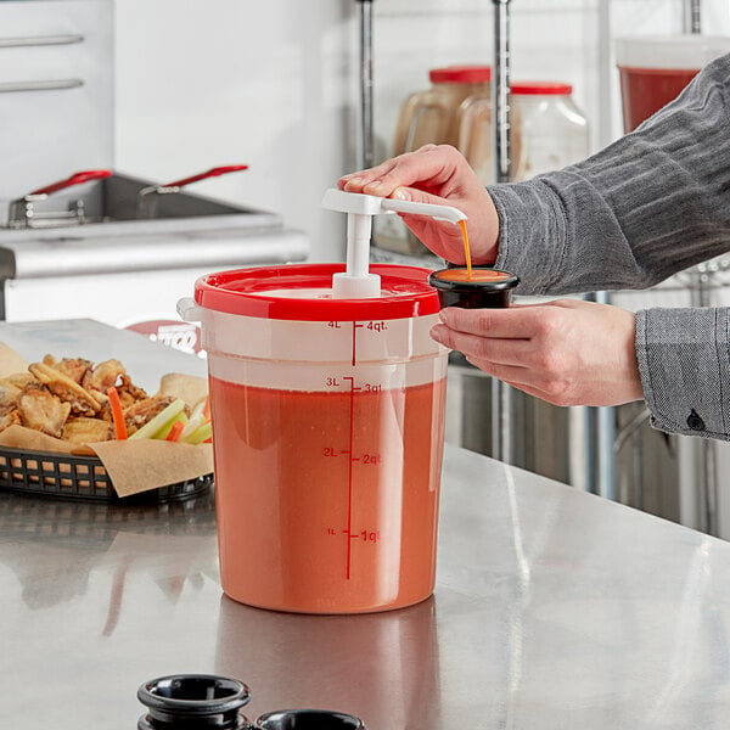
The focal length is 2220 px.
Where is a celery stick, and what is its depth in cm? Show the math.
Position in the image: (161, 420)
Endpoints: (130, 438), (184, 402)
Apparent size = √((184 − 130)² + (438 − 402)²) = 65 px
Real size ≈ 5.1 cm
Depth = focal length × real size ÷ apparent size = 2220 × 5.1 ÷ 65 = 174.2 cm
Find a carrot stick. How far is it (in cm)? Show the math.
Position in the image: (117, 414)
Endpoints: (111, 386), (122, 439)
Apparent size = √((122 − 111)² + (439 − 386)²) = 54 px
Real size ≈ 4.3 cm
Depth = focal length × real size ÷ apparent size = 2220 × 4.3 ÷ 54 = 176.8 cm
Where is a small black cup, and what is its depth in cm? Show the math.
Position in the image: (194, 702)
Endpoints: (141, 702), (247, 702)
Apparent size = 247 − 141 = 106 px
Real size ≈ 6.0 cm
Depth = focal length × real size ÷ apparent size = 2220 × 6.0 ÷ 106 = 125.7 cm
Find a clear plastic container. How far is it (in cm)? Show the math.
Position in the image: (324, 437)
Endpoints: (309, 264), (341, 612)
Apparent size = √((341 − 309)² + (612 − 264)²) = 349 px
Real size ≈ 23.3 cm
Depth = focal length × real size ÷ apparent size = 2220 × 23.3 ÷ 349 = 148.2 cm
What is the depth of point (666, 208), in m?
1.935
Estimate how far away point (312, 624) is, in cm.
148.4
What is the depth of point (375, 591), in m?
1.497
